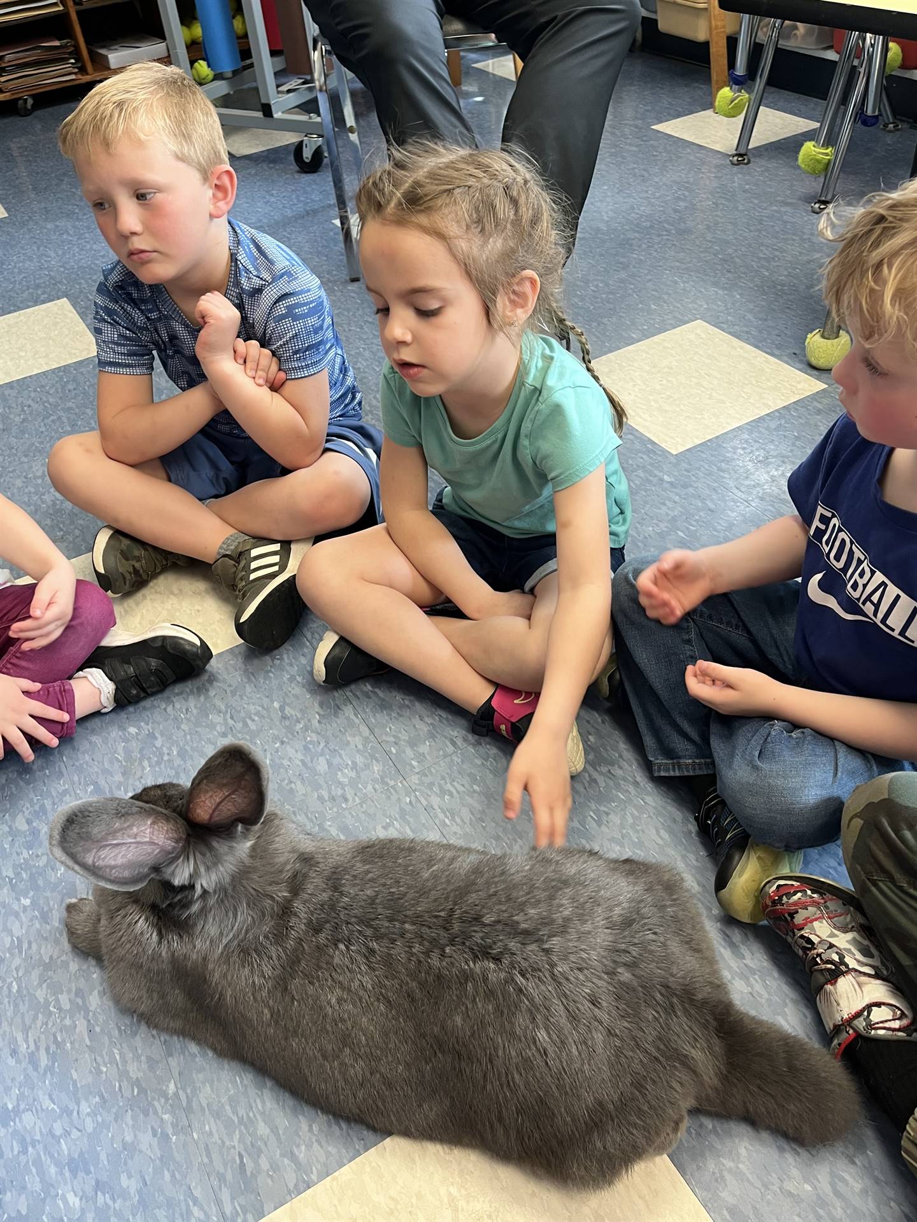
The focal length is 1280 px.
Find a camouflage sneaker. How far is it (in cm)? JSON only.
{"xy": [262, 590], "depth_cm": 154.9}
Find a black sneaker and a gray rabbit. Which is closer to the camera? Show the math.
Black sneaker: pixel (740, 860), depth: about 125.5 cm
Gray rabbit: pixel (435, 981), depth: about 106.2 cm
Comparison: 106.2 < 125.5
Answer: gray rabbit
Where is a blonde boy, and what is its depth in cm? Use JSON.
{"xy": [219, 362], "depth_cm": 151.1}
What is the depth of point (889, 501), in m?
1.183
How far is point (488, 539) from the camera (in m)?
1.537
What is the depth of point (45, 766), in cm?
144.3
